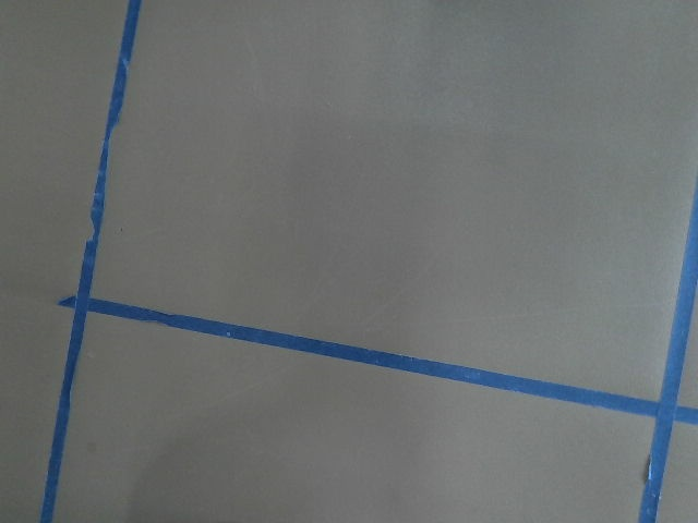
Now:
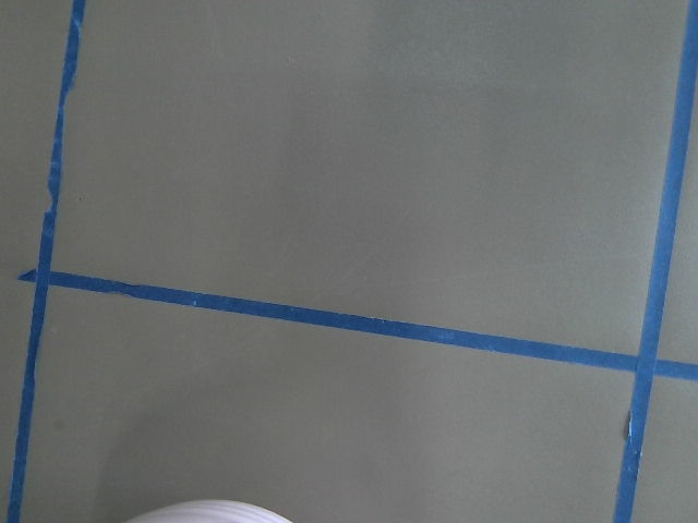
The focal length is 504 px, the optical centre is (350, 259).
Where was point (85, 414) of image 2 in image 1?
[118, 438]
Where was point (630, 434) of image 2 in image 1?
[650, 477]
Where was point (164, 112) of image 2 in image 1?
[205, 150]
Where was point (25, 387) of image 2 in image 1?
[60, 409]
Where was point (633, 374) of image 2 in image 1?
[653, 419]
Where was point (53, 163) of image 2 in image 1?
[97, 195]
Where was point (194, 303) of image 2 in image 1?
[228, 334]
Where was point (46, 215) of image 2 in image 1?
[87, 243]
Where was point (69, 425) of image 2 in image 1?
[101, 448]
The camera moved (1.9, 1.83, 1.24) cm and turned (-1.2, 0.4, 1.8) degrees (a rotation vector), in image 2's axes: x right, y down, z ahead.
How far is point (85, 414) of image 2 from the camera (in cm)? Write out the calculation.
Same point in image 1: (118, 438)
Lens distortion: small
Corrected for the turn = (118, 438) rotated by (1.2, -0.4, -1.8) degrees = (121, 434)
Disparity in x = 121 − 85 = 36 px
Pixels from centre = 121 − 350 = -229 px
Depth = (focal length × move right − pixels from centre × move ahead) / disparity = (504 × 1.9 − (-229) × 1.24) / 36 = (957.6 − (-283.96)) / 36 = 1241.56 / 36 = 34.5 cm
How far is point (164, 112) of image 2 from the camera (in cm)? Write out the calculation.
Same point in image 1: (205, 150)
Lens distortion: small
Corrected for the turn = (205, 150) rotated by (1.2, -0.4, -1.8) degrees = (197, 143)
Disparity in x = 197 − 164 = 33 px
Pixels from centre = 197 − 350 = -153 px
Depth = (focal length × move right − pixels from centre × move ahead) / disparity = (504 × 1.9 − (-153) × 1.24) / 33 = (957.6 − (-189.72)) / 33 = 1147.32 / 33 = 34.8 cm
